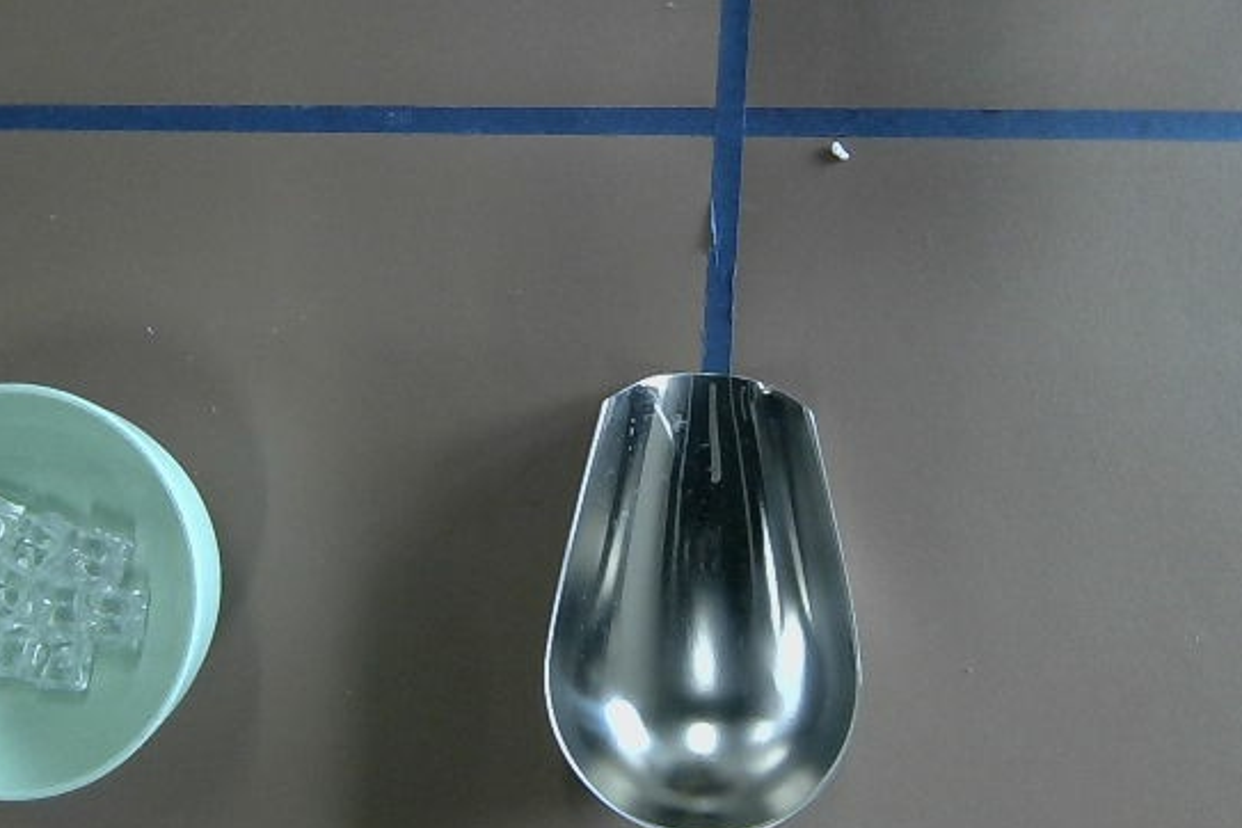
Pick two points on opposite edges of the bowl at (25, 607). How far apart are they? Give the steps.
Physical size ≈ 13.7 cm
Opposite edges: (25, 385), (25, 799)
Size in pixels = 799 - 385 = 414 px
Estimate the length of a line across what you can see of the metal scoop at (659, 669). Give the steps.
Physical size ≈ 9.8 cm
Opposite edges: (547, 669), (858, 669)
Size in pixels = 858 - 547 = 311 px
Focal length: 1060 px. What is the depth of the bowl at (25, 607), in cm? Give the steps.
Depth = focal length × physical size / size in pixels = 1060 × 13.7 / 414 = 35.1 cm
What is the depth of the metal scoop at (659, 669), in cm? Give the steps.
Depth = focal length × physical size / size in pixels = 1060 × 9.8 / 311 = 33.4 cm
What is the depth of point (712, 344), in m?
0.372
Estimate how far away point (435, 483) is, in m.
0.384
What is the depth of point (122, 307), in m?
0.403
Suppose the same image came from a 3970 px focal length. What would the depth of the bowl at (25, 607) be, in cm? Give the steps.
Depth = focal length × physical size / size in pixels = 3970 × 13.7 / 414 = 131.4 cm
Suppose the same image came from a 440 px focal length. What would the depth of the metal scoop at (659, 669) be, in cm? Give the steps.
Depth = focal length × physical size / size in pixels = 440 × 9.8 / 311 = 13.9 cm
